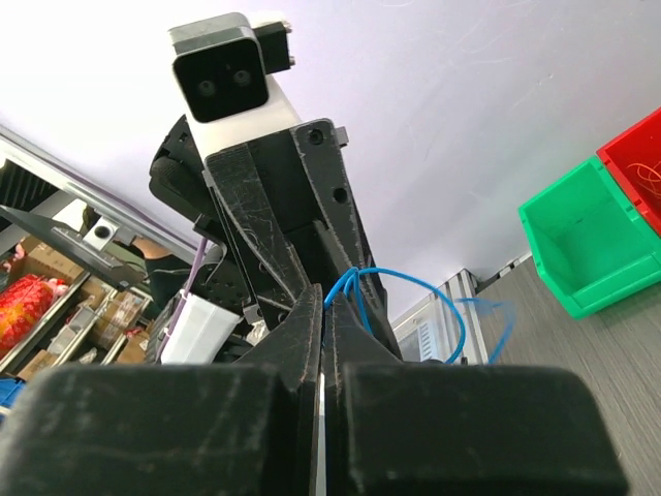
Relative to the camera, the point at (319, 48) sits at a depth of 22in.
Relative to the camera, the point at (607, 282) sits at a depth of 17in.
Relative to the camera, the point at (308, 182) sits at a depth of 8in.
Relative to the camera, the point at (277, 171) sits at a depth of 8in.
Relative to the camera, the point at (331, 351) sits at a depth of 3in.
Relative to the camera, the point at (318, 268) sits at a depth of 8in.
